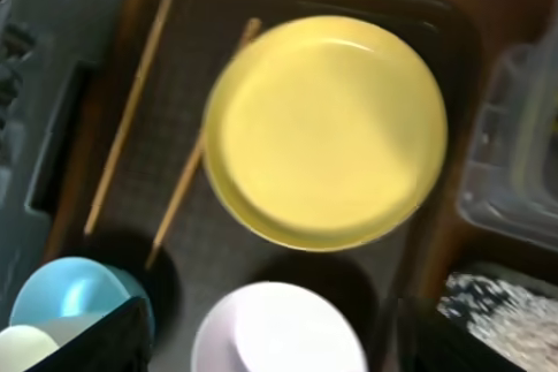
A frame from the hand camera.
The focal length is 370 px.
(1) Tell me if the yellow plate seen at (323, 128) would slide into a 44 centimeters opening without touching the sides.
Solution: yep
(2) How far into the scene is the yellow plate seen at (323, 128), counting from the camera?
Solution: Approximately 306 millimeters.
